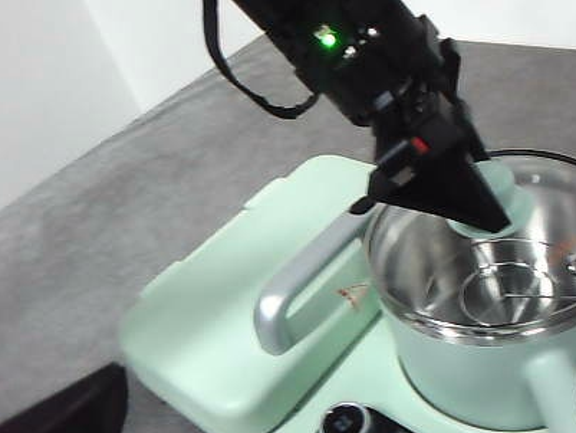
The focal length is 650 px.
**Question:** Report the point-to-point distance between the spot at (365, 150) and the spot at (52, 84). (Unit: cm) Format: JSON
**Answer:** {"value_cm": 107.9}

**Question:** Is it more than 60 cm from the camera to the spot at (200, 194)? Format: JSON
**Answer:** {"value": true}

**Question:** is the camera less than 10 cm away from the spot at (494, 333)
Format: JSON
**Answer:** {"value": false}

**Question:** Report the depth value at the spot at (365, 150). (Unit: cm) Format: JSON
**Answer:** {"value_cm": 75.8}

